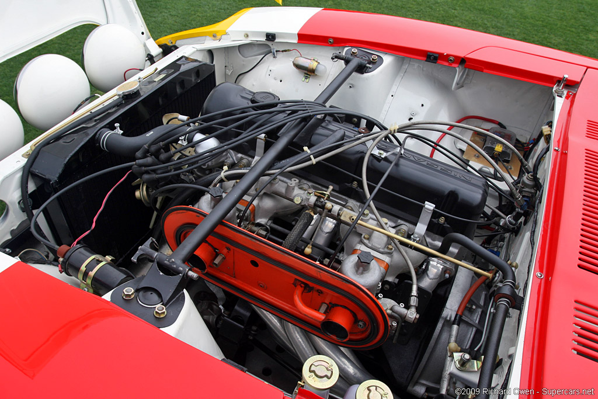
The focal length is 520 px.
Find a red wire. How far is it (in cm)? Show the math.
Location: (100, 209)
Edge pixels: (72, 246), (129, 170)
Apparent span = sqrt((129 - 72)^2 + (246 - 170)^2) = 95 px
True span: about 19.4 cm
Distance from the camera = focal length * true span / apparent span = 520 * 19.4 / 95 = 106.2 cm
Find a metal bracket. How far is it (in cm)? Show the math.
Location: (423, 222)
Edge pixels: (415, 242), (430, 203)
Apparent span = sqrt((430 - 415)^2 + (242 - 203)^2) = 42 px
True span: about 8.2 cm
Distance from the camera = focal length * true span / apparent span = 520 * 8.2 / 42 = 101.5 cm
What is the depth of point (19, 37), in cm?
121.3
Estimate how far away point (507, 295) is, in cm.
84.7
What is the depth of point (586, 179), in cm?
96.7
